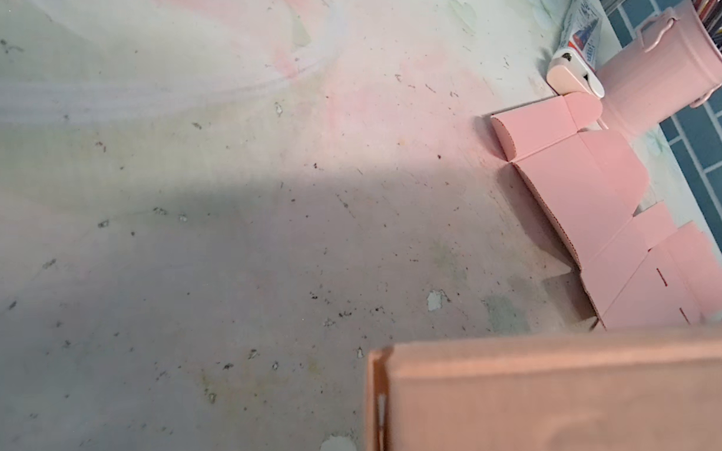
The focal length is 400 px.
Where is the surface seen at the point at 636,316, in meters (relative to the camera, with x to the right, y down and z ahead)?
(0.254, 0.079, 0.342)

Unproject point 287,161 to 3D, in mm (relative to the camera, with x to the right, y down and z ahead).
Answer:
(-40, -31, 225)

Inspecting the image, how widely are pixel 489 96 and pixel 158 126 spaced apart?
0.901 feet

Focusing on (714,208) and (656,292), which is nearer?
(656,292)

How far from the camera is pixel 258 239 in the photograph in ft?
0.647

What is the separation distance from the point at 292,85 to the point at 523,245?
19.6 centimetres

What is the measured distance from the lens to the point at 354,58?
0.290 metres

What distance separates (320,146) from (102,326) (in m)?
0.139

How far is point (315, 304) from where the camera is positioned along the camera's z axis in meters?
0.197

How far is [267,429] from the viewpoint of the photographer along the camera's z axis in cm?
16.2

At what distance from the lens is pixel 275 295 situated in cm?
18.9

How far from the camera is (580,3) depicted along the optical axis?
0.552m

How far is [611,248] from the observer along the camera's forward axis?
36.5 cm

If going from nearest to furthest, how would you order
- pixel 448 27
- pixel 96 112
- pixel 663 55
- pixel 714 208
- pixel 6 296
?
pixel 6 296, pixel 96 112, pixel 448 27, pixel 663 55, pixel 714 208

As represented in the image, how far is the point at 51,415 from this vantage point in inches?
5.30

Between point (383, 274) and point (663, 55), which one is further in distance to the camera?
point (663, 55)

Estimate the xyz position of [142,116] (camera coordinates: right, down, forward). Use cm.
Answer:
(-10.0, -4.6, 19.6)

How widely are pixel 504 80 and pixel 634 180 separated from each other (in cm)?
17.0

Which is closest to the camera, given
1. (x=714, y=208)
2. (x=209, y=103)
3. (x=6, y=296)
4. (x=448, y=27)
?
(x=6, y=296)

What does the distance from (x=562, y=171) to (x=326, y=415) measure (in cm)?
31.5

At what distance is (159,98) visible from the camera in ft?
0.673

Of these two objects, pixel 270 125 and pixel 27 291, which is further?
pixel 270 125

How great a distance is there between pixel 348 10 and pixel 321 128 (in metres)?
0.111
